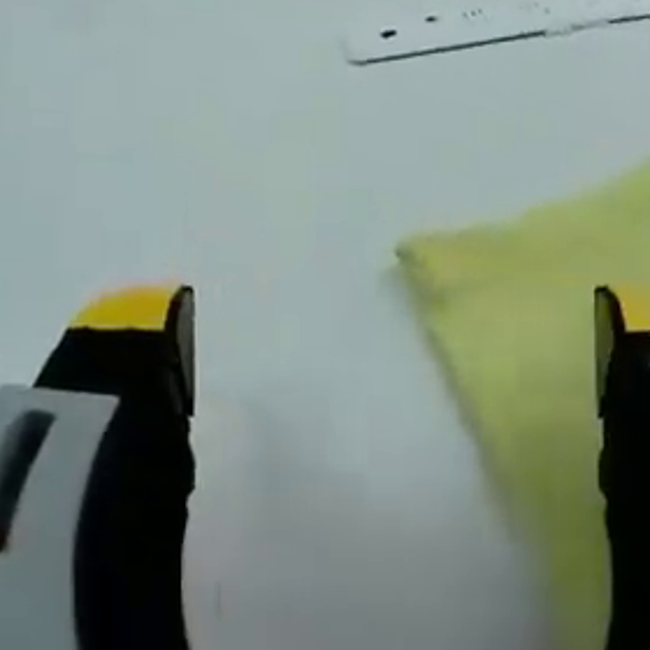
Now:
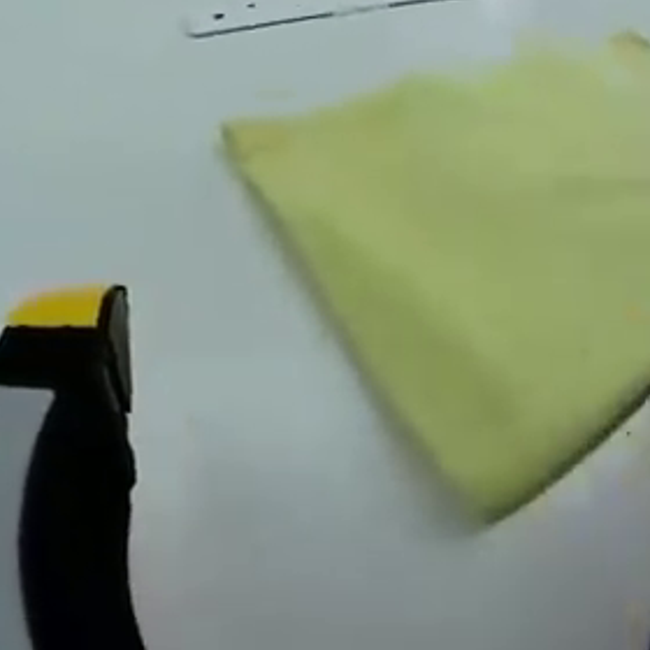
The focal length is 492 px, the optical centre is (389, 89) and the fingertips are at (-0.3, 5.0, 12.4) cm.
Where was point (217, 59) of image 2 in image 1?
[385, 92]
